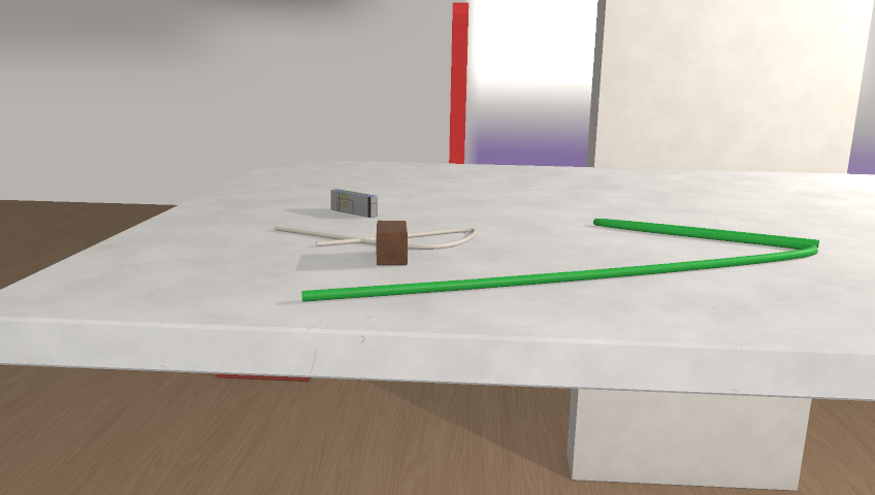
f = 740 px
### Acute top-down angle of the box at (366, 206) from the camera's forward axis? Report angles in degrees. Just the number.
51

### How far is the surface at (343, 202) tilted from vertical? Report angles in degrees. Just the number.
0

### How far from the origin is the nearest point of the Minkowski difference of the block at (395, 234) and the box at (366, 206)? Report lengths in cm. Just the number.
13

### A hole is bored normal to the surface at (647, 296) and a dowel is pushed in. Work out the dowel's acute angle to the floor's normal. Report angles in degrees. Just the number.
0

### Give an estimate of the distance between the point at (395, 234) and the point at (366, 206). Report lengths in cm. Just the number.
17

